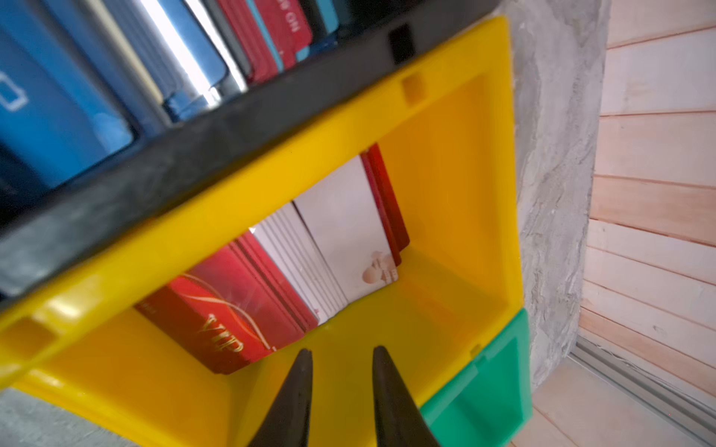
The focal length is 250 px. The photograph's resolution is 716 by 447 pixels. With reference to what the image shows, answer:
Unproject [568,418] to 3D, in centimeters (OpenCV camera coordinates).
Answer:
(38.9, 31.8, 42.6)

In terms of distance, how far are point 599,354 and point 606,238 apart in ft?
0.801

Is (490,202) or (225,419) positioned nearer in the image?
(490,202)

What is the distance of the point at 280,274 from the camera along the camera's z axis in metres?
0.129

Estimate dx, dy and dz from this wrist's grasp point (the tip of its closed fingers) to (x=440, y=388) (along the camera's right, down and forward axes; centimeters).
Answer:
(4.6, 2.2, 2.0)

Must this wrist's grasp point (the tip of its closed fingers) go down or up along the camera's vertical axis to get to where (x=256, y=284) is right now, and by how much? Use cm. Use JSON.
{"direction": "up", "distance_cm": 2.0}

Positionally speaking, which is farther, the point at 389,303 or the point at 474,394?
the point at 474,394

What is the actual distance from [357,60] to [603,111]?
36.2cm

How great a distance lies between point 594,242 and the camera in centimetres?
35.3

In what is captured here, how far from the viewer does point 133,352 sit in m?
0.101

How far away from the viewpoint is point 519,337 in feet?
0.431

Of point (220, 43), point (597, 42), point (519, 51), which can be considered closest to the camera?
point (220, 43)

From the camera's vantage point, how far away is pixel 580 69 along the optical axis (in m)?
0.213

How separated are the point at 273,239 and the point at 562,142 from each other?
0.277 m

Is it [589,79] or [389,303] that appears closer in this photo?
[389,303]

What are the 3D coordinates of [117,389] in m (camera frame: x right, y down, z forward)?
(-0.080, 0.057, 0.089)

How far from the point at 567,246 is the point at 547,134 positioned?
160mm

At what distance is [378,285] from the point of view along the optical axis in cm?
15.5

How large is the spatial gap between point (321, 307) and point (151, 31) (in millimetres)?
133

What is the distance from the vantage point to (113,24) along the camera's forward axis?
0.250 ft

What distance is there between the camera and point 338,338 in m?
0.143

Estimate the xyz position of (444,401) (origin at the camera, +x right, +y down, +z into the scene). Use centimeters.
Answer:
(4.8, 7.9, 11.5)

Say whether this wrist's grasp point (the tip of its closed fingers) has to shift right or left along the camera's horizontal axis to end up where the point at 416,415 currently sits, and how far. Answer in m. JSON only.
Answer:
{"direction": "right", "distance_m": 0.020}

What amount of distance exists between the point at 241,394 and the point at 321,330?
2.10 inches

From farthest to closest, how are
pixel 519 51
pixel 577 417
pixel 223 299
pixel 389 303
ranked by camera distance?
pixel 577 417
pixel 519 51
pixel 389 303
pixel 223 299

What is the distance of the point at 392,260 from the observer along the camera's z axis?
150 millimetres

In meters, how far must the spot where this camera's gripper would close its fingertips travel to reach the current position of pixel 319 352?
0.052
